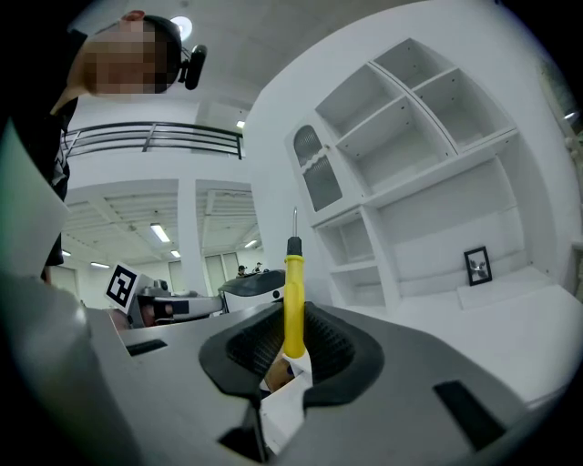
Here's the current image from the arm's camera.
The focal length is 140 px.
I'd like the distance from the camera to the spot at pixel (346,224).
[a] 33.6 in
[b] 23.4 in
a
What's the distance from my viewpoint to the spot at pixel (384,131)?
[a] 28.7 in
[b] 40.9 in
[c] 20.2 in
c
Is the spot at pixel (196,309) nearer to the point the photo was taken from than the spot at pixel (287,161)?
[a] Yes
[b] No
a
